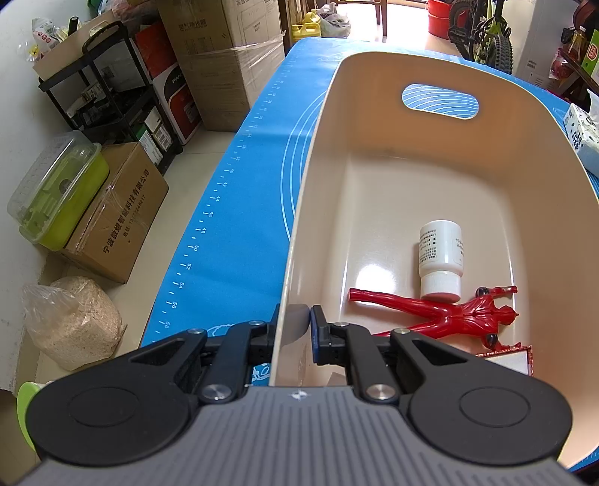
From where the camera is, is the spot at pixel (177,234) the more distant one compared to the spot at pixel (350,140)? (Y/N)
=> Y
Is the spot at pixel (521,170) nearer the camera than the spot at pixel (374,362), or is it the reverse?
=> Pretty sure it's the spot at pixel (374,362).
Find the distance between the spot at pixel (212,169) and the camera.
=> 92.5cm or so.
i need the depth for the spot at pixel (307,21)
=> Roughly 113.3cm from the viewpoint.
